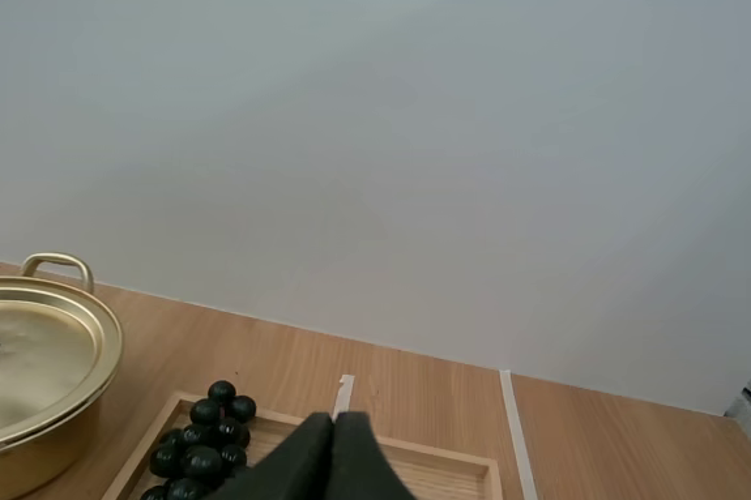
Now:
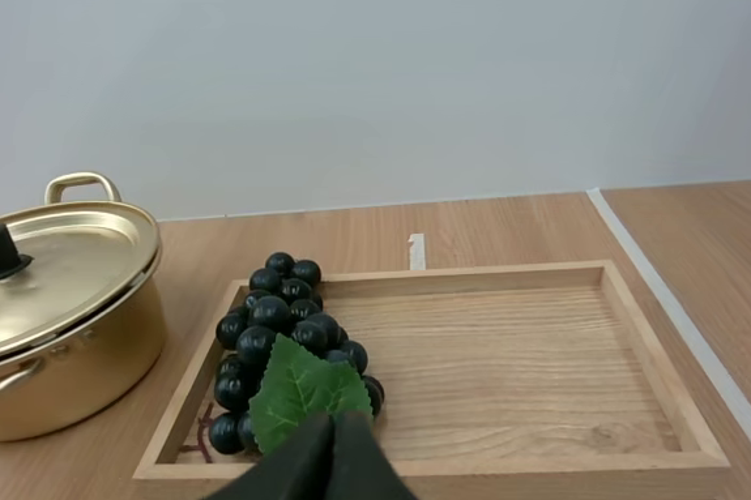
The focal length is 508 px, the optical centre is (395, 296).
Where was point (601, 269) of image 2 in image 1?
[487, 468]
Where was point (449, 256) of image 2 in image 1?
[370, 408]
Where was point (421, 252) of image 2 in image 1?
[347, 397]
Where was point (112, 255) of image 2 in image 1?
[74, 355]
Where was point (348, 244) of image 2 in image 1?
[285, 369]
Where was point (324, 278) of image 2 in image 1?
[257, 414]
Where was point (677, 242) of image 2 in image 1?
[555, 446]
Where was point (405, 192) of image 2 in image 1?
[349, 329]
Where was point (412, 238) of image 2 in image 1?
[343, 378]
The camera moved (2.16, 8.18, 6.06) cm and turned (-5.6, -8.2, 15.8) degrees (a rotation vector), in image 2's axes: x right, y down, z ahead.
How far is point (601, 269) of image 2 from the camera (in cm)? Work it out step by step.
Same point in image 1: (487, 468)
Lens distortion: small
With the camera's turn undone = (487, 468) rotated by (5.6, 8.2, -15.8) degrees = (598, 379)
Disparity in y = 379 - 269 = 110 px
Pixels from centre = 379 - 296 = 83 px
Depth = (focal length * move down - pixels from centre * move ahead) / disparity = (508 * 8.18 - 83 * 6.06) / 110 = (4155.44 - 502.98) / 110 = 3652.46 / 110 = 33.2 cm
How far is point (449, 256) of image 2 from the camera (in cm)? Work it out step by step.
Same point in image 1: (370, 408)
Lens distortion: small
With the camera's turn undone = (370, 408) rotated by (5.6, 8.2, -15.8) degrees = (466, 351)
Disparity in y = 351 - 256 = 95 px
Pixels from centre = 351 - 296 = 55 px
Depth = (focal length * move down - pixels from centre * move ahead) / disparity = (508 * 8.18 - 55 * 6.06) / 95 = (4155.44 - 333.3) / 95 = 3822.14 / 95 = 40.2 cm
